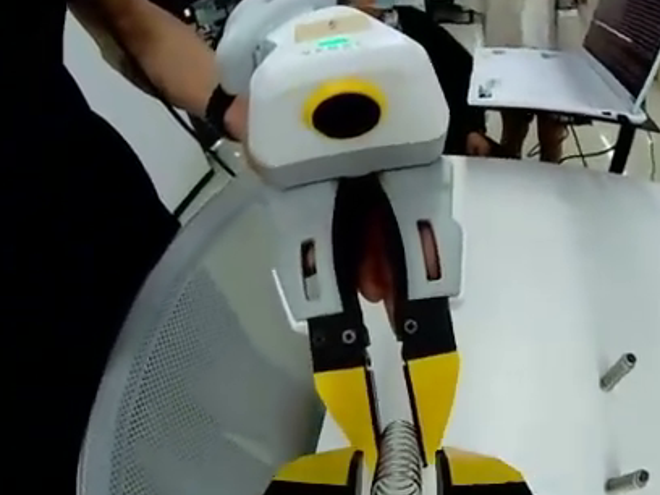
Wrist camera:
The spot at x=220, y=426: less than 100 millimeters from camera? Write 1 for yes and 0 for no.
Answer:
0
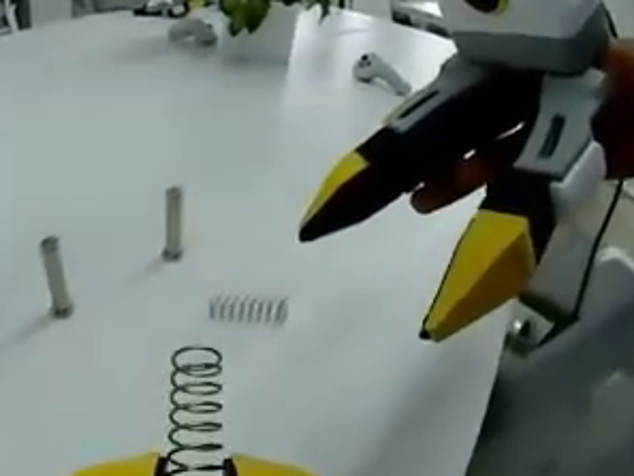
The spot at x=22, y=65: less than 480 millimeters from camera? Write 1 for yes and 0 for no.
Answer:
0
